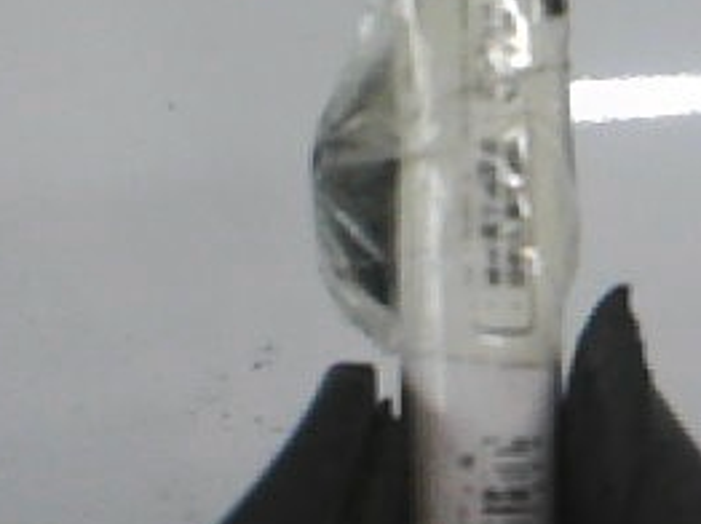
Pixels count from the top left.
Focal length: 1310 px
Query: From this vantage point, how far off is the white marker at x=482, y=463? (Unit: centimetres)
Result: 10.4
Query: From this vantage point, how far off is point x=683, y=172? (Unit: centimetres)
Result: 29.8
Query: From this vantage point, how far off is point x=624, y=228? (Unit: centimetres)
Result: 30.0
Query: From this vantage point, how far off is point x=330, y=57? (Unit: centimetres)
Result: 30.7
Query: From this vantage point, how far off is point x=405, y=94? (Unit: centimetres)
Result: 10.8
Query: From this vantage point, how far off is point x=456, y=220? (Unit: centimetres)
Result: 10.5
